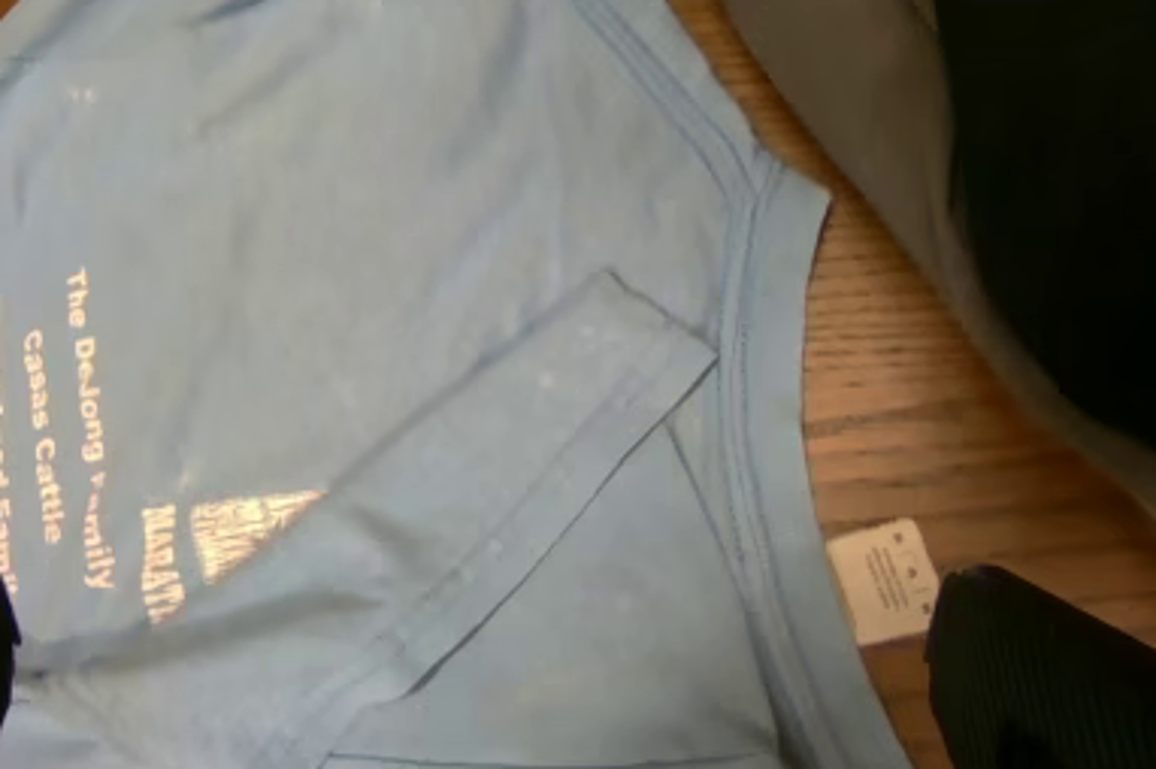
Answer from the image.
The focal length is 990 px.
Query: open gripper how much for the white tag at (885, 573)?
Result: approximately 2.3 centimetres
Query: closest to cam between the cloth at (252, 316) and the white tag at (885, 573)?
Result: the white tag
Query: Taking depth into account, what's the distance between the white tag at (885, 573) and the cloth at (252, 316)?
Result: approximately 20.2 centimetres
